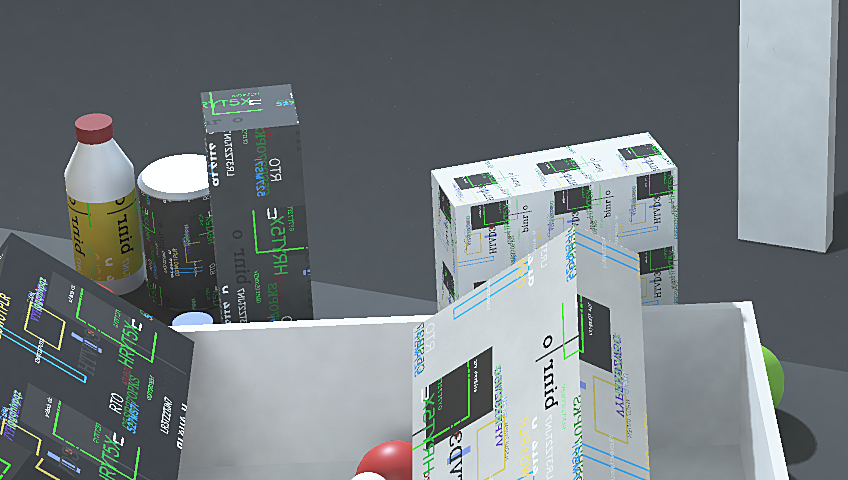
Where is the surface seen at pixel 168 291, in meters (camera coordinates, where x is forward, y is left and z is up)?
(2.379, 0.206, -0.042)

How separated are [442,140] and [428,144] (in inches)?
0.97

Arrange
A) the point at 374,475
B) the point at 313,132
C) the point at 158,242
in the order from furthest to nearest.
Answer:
1. the point at 313,132
2. the point at 158,242
3. the point at 374,475

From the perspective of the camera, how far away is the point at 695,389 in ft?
7.068

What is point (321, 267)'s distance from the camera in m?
4.215

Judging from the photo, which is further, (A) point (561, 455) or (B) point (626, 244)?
(B) point (626, 244)

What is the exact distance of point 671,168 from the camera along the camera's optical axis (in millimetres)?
2138

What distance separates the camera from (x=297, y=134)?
220.1 centimetres

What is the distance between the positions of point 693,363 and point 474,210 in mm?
198

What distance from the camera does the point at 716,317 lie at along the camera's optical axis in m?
2.125

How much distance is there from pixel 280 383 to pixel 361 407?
2.46 inches

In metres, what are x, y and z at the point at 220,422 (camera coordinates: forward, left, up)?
(2.165, 0.149, -0.134)

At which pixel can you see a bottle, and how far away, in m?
[104,208], 2.377 m

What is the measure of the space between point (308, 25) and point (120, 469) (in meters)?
3.086

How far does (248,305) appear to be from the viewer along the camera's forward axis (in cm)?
226.6

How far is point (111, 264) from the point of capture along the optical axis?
2403 millimetres

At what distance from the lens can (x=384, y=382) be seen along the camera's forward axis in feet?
7.051

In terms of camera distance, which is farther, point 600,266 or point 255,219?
point 255,219
